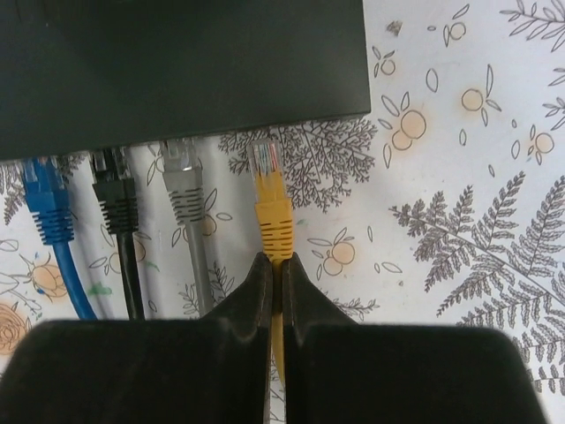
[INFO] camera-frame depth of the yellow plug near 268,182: 12.4 centimetres
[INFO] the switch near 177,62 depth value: 11.5 centimetres
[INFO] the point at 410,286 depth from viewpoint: 15.1 centimetres
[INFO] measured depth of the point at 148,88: 11.7 centimetres
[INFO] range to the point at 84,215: 15.5 centimetres
